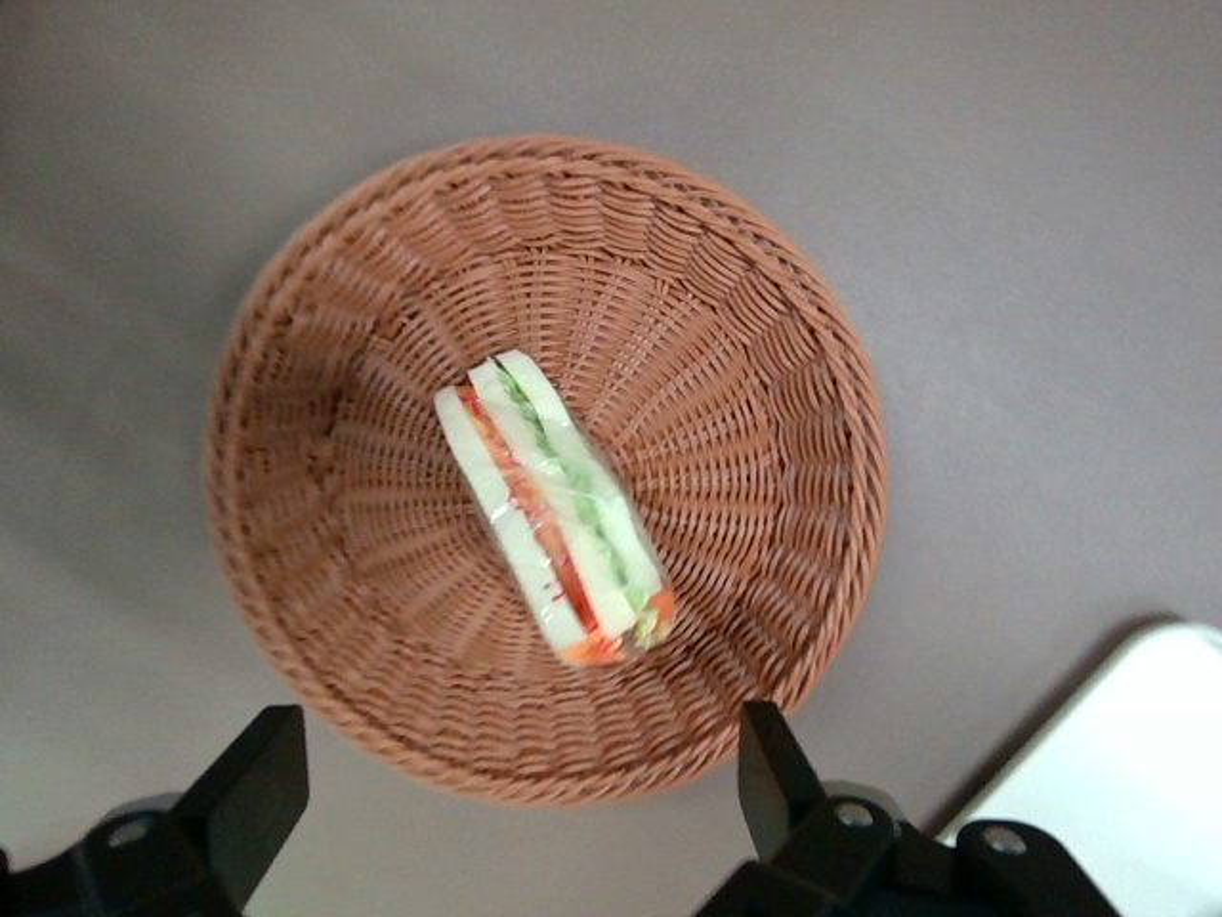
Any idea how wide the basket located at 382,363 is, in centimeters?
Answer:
28.9
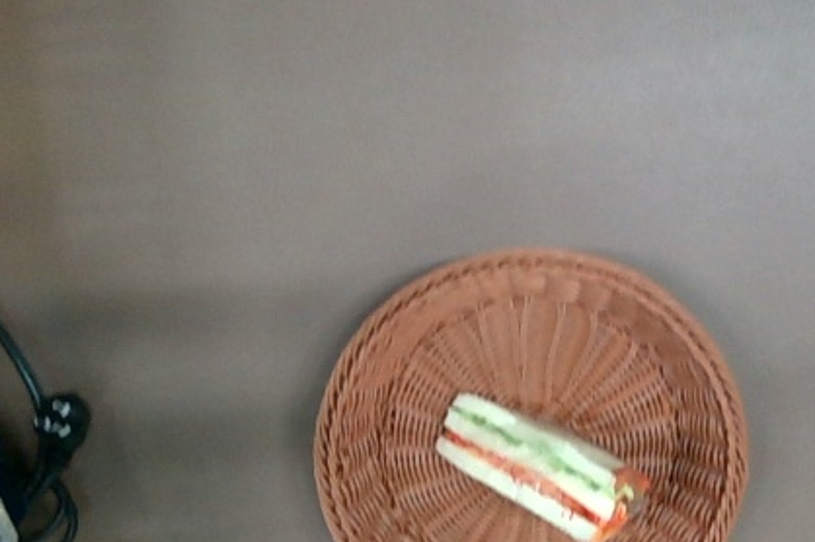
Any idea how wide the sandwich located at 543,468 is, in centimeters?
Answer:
5.3
